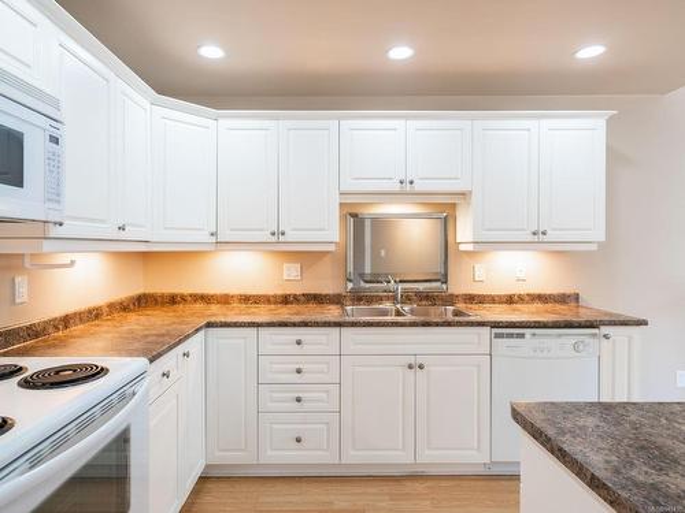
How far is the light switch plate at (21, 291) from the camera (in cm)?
180.3
